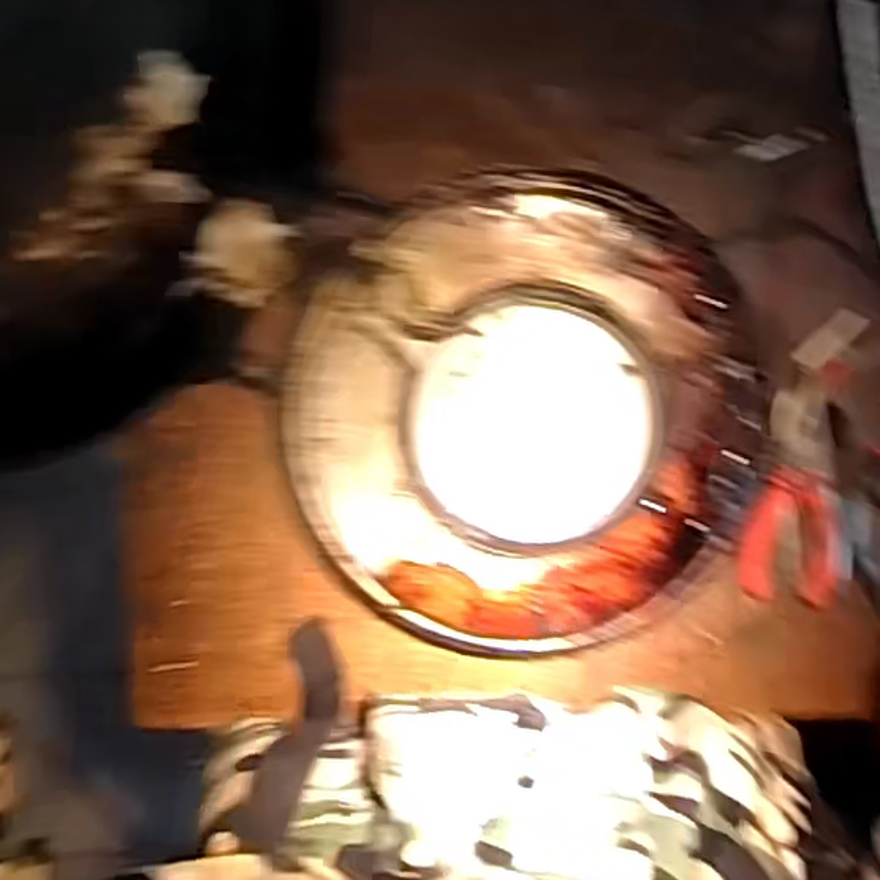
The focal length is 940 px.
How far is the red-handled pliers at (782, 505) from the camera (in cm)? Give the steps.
Edges: (810, 382), (810, 604)
Actual size across the line of sight ≈ 14.4 cm
Size in pixels = 604 − 382 = 222 px
Depth = focal length × actual size ÷ size in pixels = 940 × 14.4 ÷ 222 = 61.0 cm
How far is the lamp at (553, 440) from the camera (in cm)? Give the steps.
Edges: (279, 412), (766, 412)
Actual size across the line of sight ≈ 31.0 cm
Size in pixels = 766 − 279 = 487 px
Depth = focal length × actual size ÷ size in pixels = 940 × 31.0 ÷ 487 = 59.8 cm
